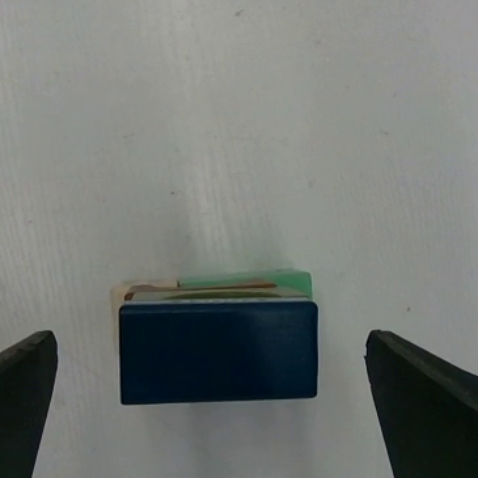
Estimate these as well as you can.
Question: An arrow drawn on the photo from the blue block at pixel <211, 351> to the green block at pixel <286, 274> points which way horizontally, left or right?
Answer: right

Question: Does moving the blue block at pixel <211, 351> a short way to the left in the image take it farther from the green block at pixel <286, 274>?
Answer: yes

